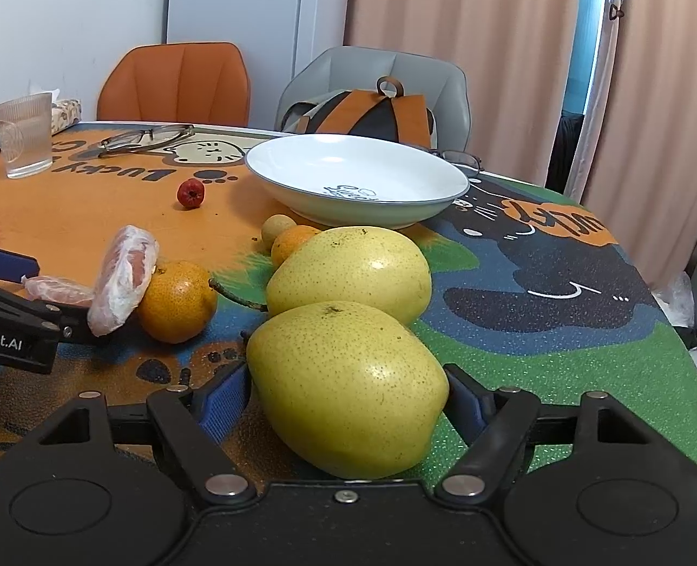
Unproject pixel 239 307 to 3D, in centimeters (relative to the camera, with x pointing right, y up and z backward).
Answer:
(-6.1, -1.4, -22.3)

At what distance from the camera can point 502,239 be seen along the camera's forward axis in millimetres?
345

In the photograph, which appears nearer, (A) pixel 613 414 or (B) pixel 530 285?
(A) pixel 613 414

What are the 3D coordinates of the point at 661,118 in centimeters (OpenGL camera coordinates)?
(129.3, 66.3, -118.2)

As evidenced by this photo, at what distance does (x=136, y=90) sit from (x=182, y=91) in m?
0.148

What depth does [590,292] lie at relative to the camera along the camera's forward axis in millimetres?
284

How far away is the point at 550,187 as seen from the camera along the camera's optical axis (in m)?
1.583

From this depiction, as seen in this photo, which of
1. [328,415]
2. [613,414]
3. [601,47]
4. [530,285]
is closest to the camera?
[613,414]

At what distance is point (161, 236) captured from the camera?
282 mm

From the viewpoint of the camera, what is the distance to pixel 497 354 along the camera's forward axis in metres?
0.213

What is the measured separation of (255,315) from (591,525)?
19.6 cm

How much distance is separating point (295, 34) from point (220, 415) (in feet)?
3.970

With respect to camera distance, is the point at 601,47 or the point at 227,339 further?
the point at 601,47

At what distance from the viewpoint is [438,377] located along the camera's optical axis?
11.4 cm

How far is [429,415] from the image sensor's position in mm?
109

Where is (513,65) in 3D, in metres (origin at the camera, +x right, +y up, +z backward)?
(0.636, 0.827, -1.290)

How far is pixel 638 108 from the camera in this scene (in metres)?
1.194

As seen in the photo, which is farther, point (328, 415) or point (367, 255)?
point (367, 255)

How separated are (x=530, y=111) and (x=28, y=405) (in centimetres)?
167.7

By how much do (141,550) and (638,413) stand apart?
0.238 m

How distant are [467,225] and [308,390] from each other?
0.290m

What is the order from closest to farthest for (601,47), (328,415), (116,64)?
(328,415)
(116,64)
(601,47)

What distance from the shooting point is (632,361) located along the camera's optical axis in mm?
214
